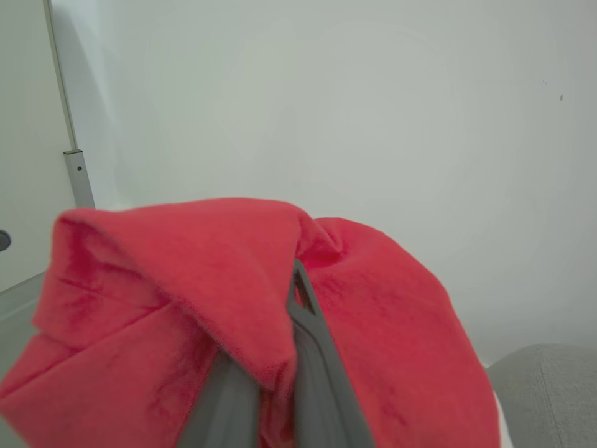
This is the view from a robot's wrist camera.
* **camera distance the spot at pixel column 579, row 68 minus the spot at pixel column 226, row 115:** -28.3 centimetres
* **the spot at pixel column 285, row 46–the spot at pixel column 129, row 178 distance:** 65.4 centimetres
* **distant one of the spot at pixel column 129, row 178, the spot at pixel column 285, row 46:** the spot at pixel column 129, row 178
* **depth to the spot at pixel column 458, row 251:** 58.9 centimetres
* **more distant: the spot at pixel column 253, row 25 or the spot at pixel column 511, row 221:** the spot at pixel column 253, row 25
